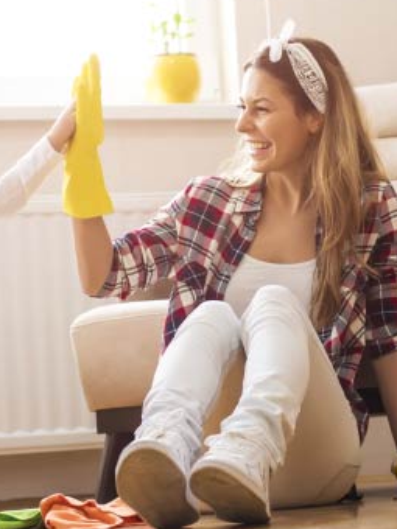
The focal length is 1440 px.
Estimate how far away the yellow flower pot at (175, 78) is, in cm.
376.4
